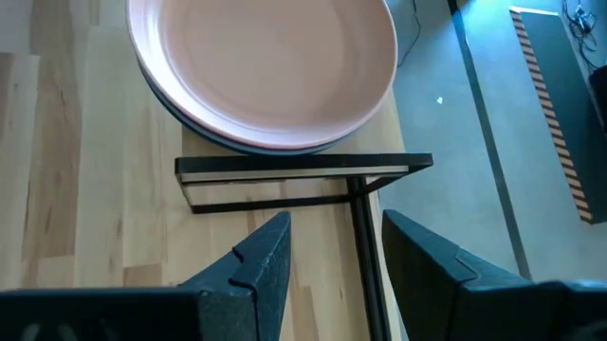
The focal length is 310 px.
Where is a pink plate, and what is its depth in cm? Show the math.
Location: (272, 67)
Endpoints: (148, 74), (394, 74)
Apparent size = 394 - 148 = 246 px
True size ≈ 17.8 cm
Distance = focal length · true size / apparent size = 310 · 17.8 / 246 = 22.4 cm
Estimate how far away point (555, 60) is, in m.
2.193
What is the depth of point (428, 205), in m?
1.533
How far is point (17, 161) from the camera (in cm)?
32.0
